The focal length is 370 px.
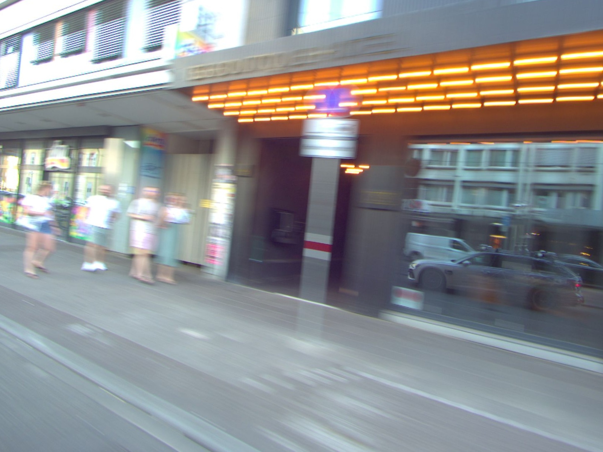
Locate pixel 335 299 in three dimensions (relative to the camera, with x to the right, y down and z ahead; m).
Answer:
(0.70, 1.43, 7.45)

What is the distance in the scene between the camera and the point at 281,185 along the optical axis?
894 centimetres

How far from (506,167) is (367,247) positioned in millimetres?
2409

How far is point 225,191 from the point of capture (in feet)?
27.1

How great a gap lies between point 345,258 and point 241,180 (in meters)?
5.53

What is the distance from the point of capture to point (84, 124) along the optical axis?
10654 mm

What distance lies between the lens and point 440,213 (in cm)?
595

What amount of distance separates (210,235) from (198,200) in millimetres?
1787

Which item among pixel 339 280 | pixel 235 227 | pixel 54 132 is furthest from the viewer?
pixel 54 132

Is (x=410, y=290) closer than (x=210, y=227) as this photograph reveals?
Yes

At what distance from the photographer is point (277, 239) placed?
28.1 feet

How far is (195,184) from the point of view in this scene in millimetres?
9935

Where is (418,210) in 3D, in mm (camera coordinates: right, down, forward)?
(2009, -253, 6360)

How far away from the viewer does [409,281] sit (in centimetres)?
640

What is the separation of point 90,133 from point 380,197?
9040mm

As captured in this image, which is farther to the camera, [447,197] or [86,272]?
[86,272]

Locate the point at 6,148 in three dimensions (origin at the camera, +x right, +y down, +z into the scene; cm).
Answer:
(-1116, -283, 1432)

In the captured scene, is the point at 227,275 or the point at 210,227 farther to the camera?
the point at 210,227

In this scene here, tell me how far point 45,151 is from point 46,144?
0.24m

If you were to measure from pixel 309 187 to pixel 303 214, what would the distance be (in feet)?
2.35

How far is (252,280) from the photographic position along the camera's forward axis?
26.6 ft

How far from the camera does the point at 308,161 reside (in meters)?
9.61

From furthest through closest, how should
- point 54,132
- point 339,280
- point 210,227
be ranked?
1. point 54,132
2. point 339,280
3. point 210,227
